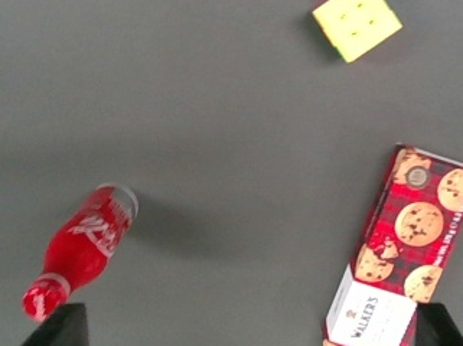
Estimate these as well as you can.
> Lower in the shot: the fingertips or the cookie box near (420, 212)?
In the shot, the fingertips appear lower than the cookie box near (420, 212).
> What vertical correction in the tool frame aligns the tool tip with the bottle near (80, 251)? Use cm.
The TCP, moving up or down in the gripper's own frame to center on the bottle near (80, 251), needs to go 9.3 cm down.
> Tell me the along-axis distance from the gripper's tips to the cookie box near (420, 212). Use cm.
The cookie box near (420, 212) is 39.1 cm ahead.
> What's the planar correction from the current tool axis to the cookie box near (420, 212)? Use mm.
It's 146 mm to the right and 87 mm down in the gripper's frame.
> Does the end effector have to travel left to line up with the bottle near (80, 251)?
yes
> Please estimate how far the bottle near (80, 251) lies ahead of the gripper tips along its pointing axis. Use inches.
Still 11.7 in.
